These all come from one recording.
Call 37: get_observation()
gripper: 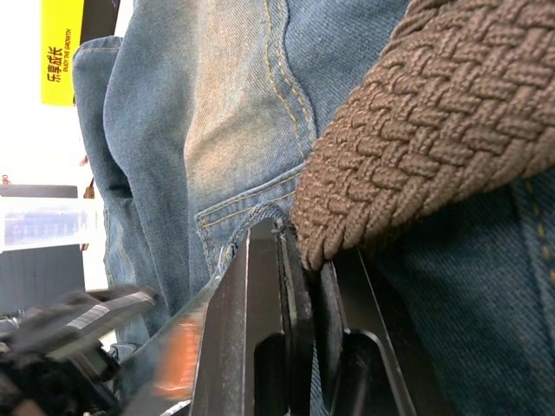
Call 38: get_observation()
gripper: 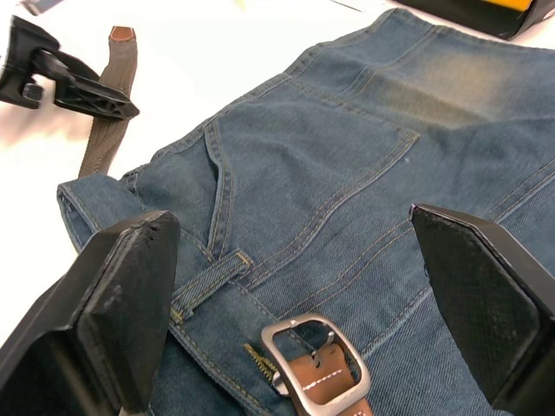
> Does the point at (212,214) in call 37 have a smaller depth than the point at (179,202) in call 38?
yep
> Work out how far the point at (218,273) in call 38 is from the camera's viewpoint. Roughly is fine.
approximately 199 millimetres
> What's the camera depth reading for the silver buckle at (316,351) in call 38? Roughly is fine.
approximately 160 millimetres
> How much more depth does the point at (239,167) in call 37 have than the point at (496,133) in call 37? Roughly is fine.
approximately 80 millimetres
